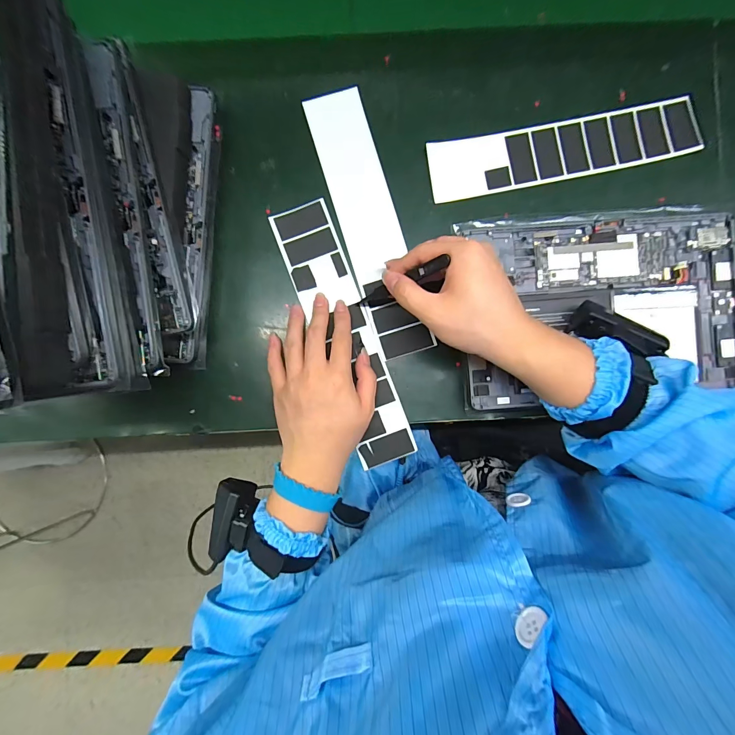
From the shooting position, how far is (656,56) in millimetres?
354

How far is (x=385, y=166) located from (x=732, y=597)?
1.305 ft

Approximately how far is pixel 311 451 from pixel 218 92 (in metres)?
0.36

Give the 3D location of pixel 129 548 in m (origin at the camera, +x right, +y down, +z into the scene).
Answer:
(-0.704, 0.538, 1.060)

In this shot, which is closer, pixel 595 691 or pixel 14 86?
pixel 595 691

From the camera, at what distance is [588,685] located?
15.8 cm

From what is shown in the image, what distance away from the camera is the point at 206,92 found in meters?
0.33

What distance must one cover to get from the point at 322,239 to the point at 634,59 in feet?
1.18

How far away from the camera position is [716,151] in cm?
35.8

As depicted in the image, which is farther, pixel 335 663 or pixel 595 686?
pixel 335 663

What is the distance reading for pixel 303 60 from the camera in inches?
14.22

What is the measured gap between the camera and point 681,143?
0.35 m

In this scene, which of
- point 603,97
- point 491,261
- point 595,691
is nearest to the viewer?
point 595,691

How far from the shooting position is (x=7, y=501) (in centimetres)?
105.2

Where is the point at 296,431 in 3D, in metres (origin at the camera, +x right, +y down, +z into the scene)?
(-0.062, 0.056, 0.312)

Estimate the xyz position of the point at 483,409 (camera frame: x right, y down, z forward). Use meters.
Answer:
(0.108, 0.039, 0.332)

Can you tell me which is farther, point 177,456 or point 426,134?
point 177,456

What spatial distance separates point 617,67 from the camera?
358mm

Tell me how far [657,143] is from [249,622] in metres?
0.59

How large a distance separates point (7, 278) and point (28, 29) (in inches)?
5.54

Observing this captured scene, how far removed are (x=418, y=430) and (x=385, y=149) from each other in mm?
346

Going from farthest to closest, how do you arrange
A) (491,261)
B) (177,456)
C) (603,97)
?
(177,456) → (603,97) → (491,261)

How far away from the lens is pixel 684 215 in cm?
33.1
